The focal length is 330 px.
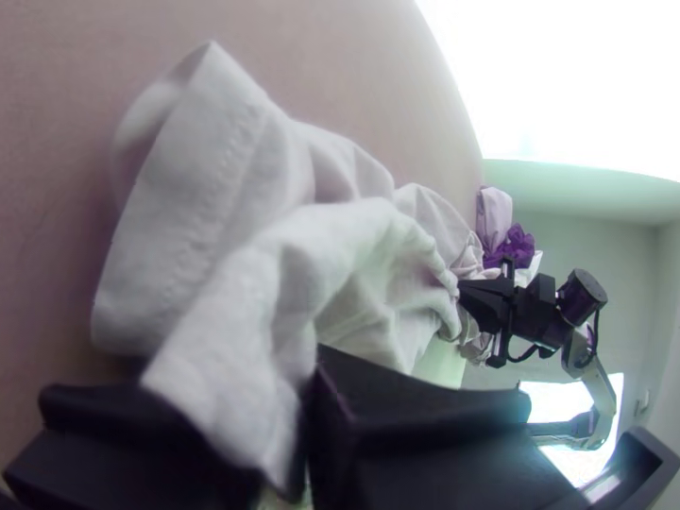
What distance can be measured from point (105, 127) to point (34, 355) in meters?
0.063

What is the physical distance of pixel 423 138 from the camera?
29.7cm

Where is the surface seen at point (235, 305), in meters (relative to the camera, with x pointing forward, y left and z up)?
(0.063, 0.021, -0.010)

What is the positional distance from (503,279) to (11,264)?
463 mm

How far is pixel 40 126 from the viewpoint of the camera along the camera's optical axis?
0.048 metres

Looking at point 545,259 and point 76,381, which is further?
point 545,259

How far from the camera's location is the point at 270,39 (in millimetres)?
113

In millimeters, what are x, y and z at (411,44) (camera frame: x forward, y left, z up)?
(275, -81, 210)

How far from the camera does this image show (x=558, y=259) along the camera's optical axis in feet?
5.939

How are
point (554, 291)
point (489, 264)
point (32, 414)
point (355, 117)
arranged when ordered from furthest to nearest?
point (489, 264) → point (554, 291) → point (355, 117) → point (32, 414)

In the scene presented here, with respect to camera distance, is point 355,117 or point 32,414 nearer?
point 32,414

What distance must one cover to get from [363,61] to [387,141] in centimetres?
5.9

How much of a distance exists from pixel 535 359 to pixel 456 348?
1.541 meters

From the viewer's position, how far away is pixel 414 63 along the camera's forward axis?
0.918ft

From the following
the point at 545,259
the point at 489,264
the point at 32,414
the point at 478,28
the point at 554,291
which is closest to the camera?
the point at 32,414

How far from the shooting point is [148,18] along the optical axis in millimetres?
67

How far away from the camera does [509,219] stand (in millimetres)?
729

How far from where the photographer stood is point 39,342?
0.052m

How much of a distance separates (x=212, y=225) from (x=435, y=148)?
12.88 inches

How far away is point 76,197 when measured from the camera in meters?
0.060

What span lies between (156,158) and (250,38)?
0.259 feet

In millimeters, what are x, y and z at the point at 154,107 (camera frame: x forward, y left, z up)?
(64, 44, 37)

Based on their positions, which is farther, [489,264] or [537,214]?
[537,214]
